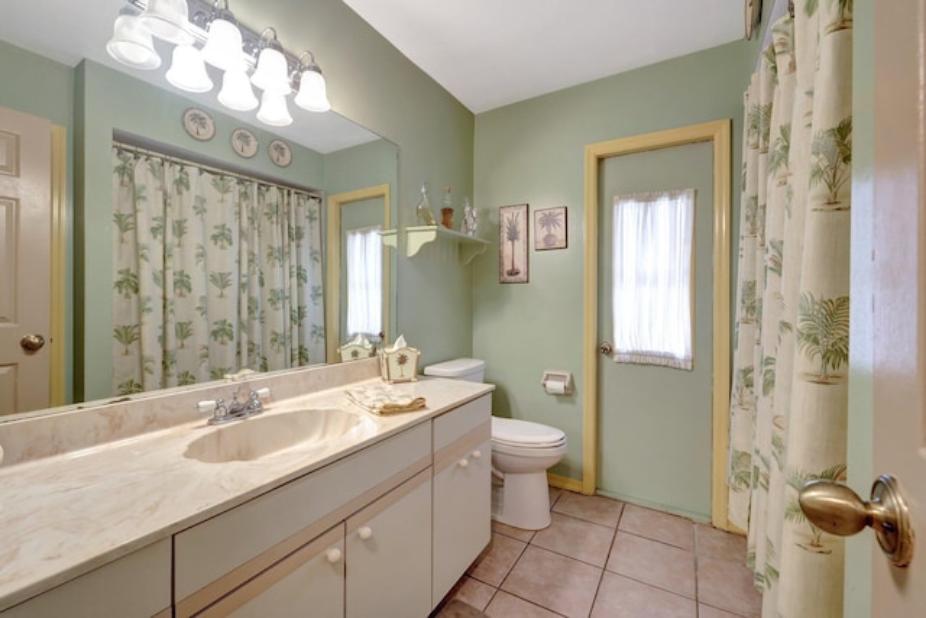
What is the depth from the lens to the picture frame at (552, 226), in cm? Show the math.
Edge pixels: (550, 207), (550, 250)
Actual size across the line of sight: about 27.1 cm
Size in pixels = 250 - 207 = 43 px
Focal length: about 370 px
Distance = focal length * actual size / size in pixels = 370 * 27.1 / 43 = 233.2 cm
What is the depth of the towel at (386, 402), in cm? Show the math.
Edge pixels: (352, 402), (424, 396)
Actual size across the line of sight: about 25.6 cm
Size in pixels = sqrt((424 - 352)^2 + (402 - 396)^2) = 72 px
Distance = focal length * actual size / size in pixels = 370 * 25.6 / 72 = 131.6 cm
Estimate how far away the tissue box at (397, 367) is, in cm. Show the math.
Edge pixels: (379, 361), (419, 361)
Actual size across the line of sight: about 18.9 cm
Size in pixels = 419 - 379 = 40 px
Distance = focal length * actual size / size in pixels = 370 * 18.9 / 40 = 174.8 cm
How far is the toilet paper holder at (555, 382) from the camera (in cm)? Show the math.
Edge pixels: (540, 382), (573, 382)
Actual size across the line of sight: about 20.0 cm
Size in pixels = 573 - 540 = 33 px
Distance = focal length * actual size / size in pixels = 370 * 20.0 / 33 = 224.2 cm
